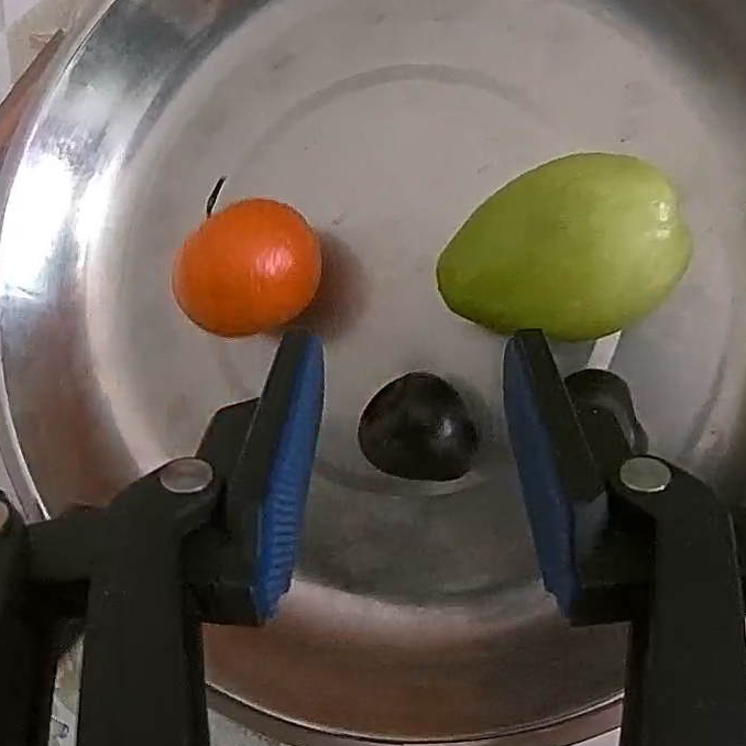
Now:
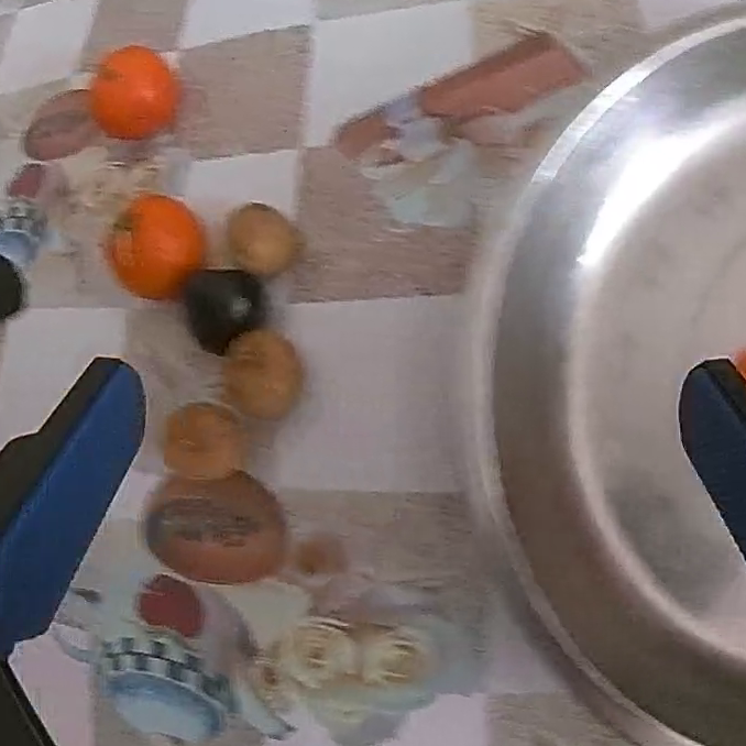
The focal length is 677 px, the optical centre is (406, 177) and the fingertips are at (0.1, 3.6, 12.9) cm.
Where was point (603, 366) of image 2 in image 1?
[137, 343]
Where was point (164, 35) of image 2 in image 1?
out of view
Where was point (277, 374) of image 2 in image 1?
out of view
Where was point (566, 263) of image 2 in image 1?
[64, 259]
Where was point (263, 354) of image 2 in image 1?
out of view
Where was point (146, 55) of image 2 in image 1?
out of view
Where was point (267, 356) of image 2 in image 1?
out of view
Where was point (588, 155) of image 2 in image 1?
[54, 146]
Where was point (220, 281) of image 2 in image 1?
out of view
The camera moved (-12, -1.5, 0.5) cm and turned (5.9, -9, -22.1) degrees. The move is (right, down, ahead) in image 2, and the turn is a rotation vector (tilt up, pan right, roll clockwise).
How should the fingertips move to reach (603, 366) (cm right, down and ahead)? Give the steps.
In image 1: (137, 343)
Lens distortion: too large to triangulate
Depth ~ 18.2 cm
Right of the camera ~ 5.6 cm
Down from the camera ~ 5.4 cm
Offset = (right, down, depth) - fingertips = (5.6, 5.4, 18.2) - (0.1, 3.6, 12.9) = (5.5, 1.8, 5.3) cm
Is that point where the fingertips would close? no
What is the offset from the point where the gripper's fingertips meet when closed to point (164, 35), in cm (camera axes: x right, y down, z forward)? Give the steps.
In image 1: out of view, so can't triangulate
Depth ~ 29.8 cm
Right of the camera ~ -11.4 cm
Down from the camera ~ -6.6 cm
Offset = (right, down, depth) - fingertips = (-11.4, -6.6, 29.8) - (0.1, 3.6, 12.9) = (-11.5, -10.2, 16.9) cm
Is that point where the fingertips would close? no
